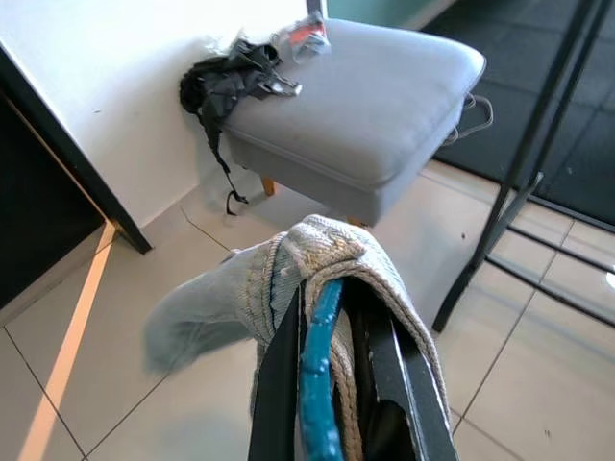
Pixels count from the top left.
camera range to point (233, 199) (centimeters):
120.3
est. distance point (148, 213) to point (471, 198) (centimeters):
89.7
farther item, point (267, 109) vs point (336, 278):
point (267, 109)
